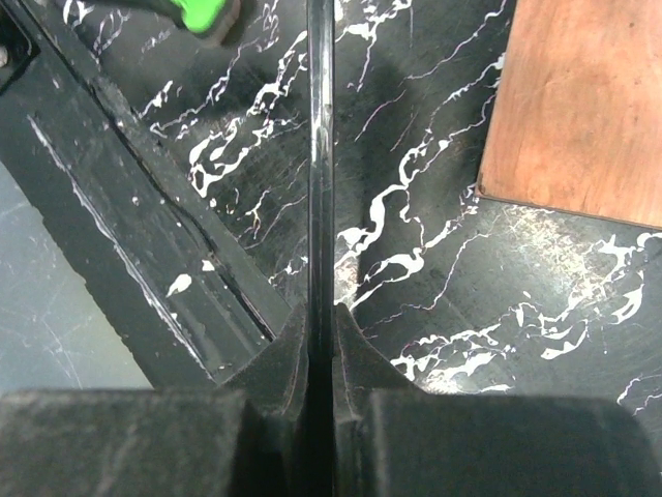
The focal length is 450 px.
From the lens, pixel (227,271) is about 15.4 inches away.
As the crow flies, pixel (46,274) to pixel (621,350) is 19.8 inches.
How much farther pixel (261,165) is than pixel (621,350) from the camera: 2.8 inches.
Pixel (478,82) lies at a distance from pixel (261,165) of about 7.1 inches.
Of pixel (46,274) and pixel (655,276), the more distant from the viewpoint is pixel (46,274).
